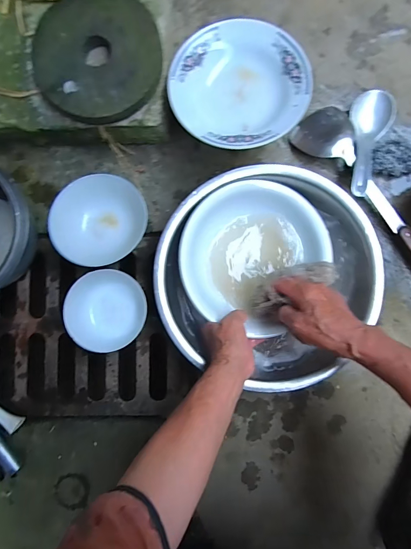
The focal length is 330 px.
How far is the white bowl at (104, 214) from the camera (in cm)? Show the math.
Edges: (47, 220), (148, 220)
Physical size ≈ 16.6 cm
Size in pixels = 148 − 47 = 101 px
Depth = focal length × physical size / size in pixels = 330 × 16.6 / 101 = 54.2 cm
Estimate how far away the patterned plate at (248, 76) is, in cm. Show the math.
Edges: (166, 85), (313, 85)
Physical size ≈ 21.3 cm
Size in pixels = 313 − 166 = 147 px
Depth = focal length × physical size / size in pixels = 330 × 21.3 / 147 = 47.8 cm
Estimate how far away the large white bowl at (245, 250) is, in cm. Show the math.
Edges: (255, 179), (254, 339)
Physical size ≈ 23.9 cm
Size in pixels = √((255 − 254)² + (339 − 179)²) = 160 px
Depth = focal length × physical size / size in pixels = 330 × 23.9 / 160 = 49.3 cm
